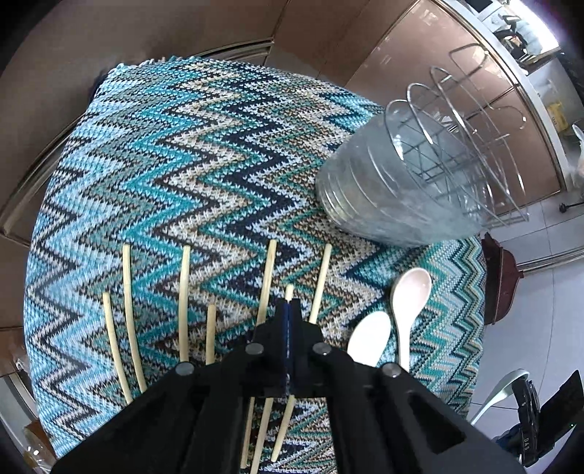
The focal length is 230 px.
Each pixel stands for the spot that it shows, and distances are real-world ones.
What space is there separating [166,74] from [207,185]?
0.511 ft

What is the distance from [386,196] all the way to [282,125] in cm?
12.7

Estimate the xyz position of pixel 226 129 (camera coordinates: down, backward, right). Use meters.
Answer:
(-0.101, -0.171, -0.055)

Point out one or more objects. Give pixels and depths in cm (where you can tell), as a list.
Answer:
- zigzag blue cloth (164,164): 14.9 cm
- clear tub (412,190)

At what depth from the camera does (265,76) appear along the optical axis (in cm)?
19.8

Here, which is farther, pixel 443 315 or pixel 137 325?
pixel 443 315

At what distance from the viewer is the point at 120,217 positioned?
131 millimetres

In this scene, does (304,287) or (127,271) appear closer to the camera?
(127,271)

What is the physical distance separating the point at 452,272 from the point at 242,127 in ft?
0.978

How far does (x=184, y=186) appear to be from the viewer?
0.152m

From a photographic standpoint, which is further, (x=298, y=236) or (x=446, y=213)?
(x=298, y=236)

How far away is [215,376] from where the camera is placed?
0.065 meters

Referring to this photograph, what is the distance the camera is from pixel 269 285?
157mm

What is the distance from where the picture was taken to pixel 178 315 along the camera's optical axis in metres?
0.132

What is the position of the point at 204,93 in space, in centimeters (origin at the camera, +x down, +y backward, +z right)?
(-15.0, -17.2, -8.3)

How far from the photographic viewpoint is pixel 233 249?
15.5 cm

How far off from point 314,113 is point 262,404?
27.1cm

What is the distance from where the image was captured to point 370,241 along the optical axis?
0.648 feet
